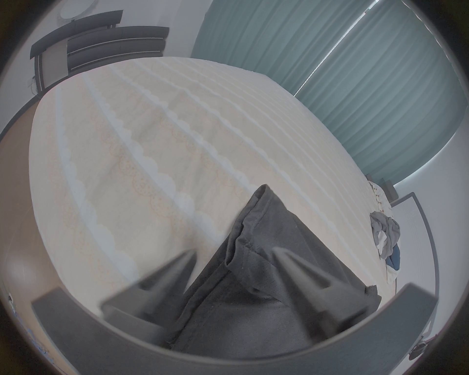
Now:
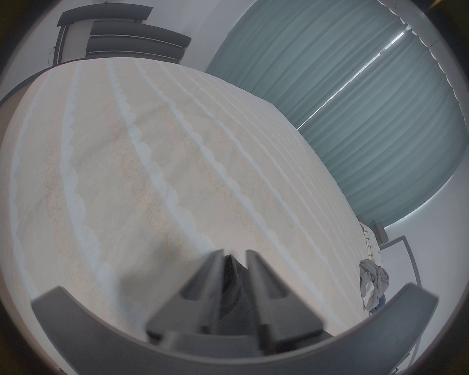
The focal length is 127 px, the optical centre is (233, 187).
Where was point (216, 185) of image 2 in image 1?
[238, 142]
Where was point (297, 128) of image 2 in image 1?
[294, 95]
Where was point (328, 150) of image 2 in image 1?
[328, 112]
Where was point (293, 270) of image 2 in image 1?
[306, 199]
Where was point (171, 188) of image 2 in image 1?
[210, 145]
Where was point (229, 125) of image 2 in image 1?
[234, 100]
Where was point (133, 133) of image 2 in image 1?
[170, 115]
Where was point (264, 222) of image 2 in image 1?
[277, 165]
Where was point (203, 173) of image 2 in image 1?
[227, 135]
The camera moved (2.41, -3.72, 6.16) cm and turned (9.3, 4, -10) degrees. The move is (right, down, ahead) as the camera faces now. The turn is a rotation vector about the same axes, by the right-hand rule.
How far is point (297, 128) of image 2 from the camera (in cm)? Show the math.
In image 1: (294, 95)
Lens distortion: too large to triangulate
Depth: about 125.2 cm
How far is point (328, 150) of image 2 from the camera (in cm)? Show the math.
In image 1: (328, 112)
Lens distortion: too large to triangulate
Depth: about 115.1 cm
